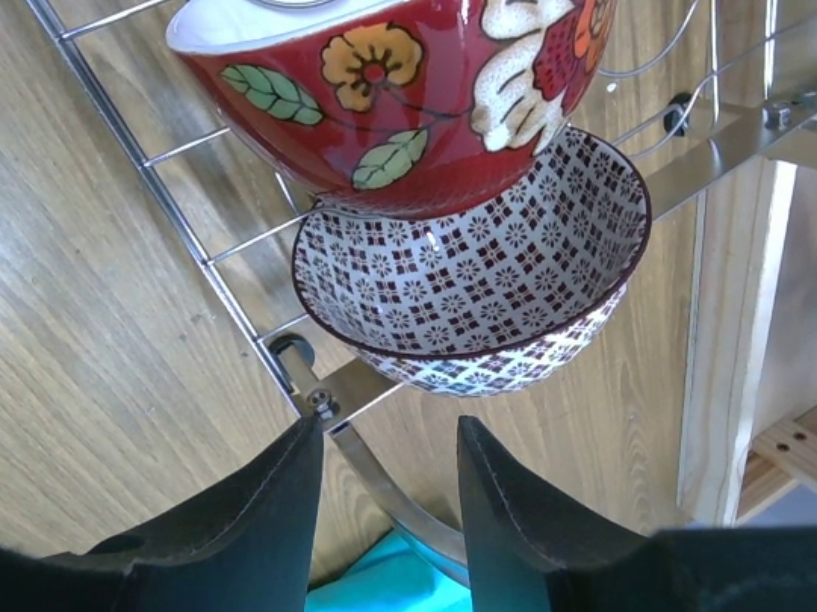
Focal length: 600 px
> The red-patterned bowl @ column 524, row 260 — depth in inches?
8.4 inches
> The red-patterned bowl @ column 524, row 260, left or right of the fingertips, and how much in inches?
right: 1.8 inches
